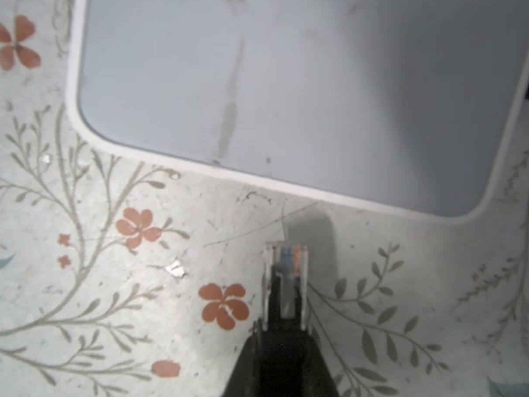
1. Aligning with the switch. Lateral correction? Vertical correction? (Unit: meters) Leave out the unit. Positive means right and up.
+0.008, +0.080
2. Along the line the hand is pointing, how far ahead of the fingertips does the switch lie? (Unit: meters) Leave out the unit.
0.011
